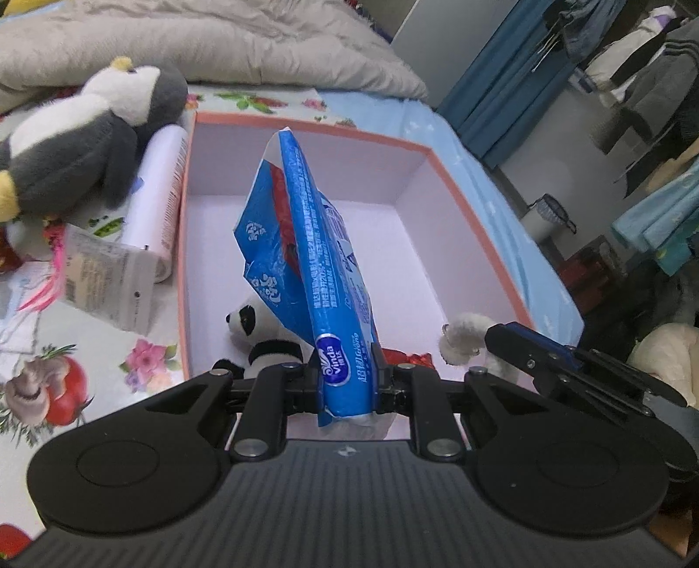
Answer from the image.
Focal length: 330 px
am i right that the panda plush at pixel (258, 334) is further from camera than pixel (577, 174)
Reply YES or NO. NO
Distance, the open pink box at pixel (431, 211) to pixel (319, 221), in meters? 0.326 metres
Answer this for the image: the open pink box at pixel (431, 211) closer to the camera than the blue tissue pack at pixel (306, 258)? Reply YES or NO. NO
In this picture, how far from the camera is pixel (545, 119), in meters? 1.751 metres
